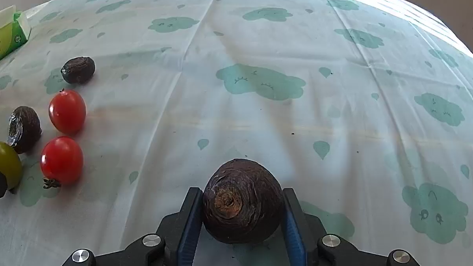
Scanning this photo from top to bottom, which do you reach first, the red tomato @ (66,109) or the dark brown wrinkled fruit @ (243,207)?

The red tomato

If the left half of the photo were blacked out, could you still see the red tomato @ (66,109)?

No

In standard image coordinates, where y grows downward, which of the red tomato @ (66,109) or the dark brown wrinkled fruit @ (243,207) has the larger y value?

The dark brown wrinkled fruit

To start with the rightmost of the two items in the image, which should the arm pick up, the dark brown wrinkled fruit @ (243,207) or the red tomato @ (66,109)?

The dark brown wrinkled fruit

